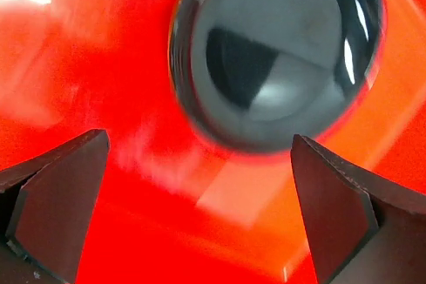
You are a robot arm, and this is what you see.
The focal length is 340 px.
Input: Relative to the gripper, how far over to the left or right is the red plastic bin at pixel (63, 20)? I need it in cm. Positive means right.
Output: -7.4
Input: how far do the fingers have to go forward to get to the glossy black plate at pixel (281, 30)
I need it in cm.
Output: 9.4
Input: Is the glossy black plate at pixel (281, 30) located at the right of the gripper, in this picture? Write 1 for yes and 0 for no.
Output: 1
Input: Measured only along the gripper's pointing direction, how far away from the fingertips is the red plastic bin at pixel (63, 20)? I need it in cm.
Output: 6.8
